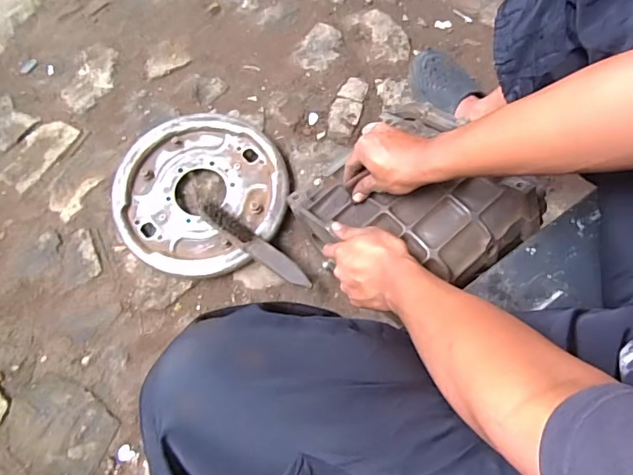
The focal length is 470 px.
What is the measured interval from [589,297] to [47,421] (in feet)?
2.484

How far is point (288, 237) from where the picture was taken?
0.822m

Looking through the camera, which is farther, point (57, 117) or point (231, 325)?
point (57, 117)

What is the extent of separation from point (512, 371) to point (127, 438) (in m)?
0.623

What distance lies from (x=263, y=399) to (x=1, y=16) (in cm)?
108.1

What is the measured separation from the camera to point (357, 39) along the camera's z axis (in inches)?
38.30

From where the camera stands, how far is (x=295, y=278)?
72.6 centimetres

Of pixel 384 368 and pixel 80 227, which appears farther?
pixel 80 227

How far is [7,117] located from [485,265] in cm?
90.6

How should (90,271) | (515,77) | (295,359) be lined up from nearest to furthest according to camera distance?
(295,359)
(515,77)
(90,271)

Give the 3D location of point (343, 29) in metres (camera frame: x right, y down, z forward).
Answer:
(0.056, -0.436, 0.983)

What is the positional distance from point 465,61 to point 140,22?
683mm

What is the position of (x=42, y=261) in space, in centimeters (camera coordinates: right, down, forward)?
(-46.5, 4.0, 79.5)

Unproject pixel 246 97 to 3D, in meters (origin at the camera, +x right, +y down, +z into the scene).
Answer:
(-0.139, -0.279, 0.930)

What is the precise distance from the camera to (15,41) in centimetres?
96.0

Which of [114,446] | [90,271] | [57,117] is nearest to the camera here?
[114,446]

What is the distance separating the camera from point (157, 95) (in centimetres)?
92.5

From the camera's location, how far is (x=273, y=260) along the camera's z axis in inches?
29.14

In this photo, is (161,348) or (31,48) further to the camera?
(31,48)

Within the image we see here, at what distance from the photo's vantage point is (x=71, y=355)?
740 mm

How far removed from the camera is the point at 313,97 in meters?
0.924

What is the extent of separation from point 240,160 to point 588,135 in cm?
57.8

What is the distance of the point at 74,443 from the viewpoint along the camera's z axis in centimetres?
69.3
